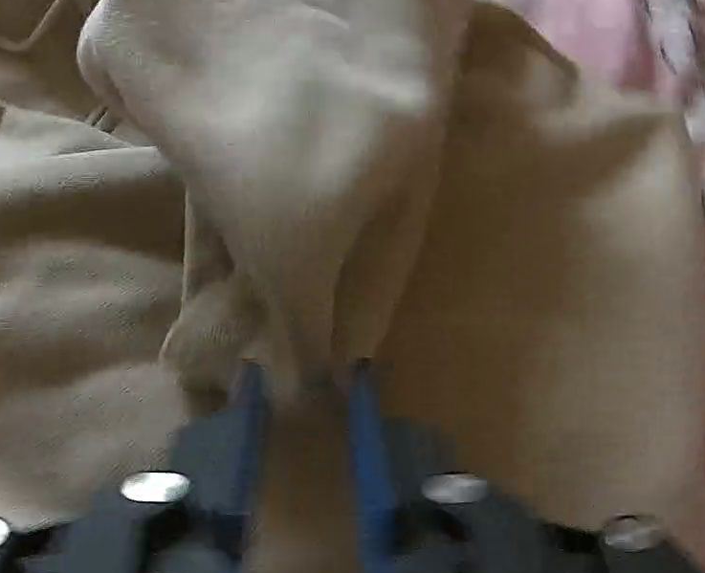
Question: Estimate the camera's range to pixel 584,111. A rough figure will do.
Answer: about 25 centimetres

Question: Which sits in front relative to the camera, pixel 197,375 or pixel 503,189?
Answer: pixel 197,375

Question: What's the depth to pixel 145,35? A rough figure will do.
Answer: about 15 centimetres

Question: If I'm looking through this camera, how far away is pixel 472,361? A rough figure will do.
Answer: about 18 centimetres

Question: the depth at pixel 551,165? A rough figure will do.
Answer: about 23 centimetres

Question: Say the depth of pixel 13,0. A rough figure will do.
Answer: about 27 centimetres

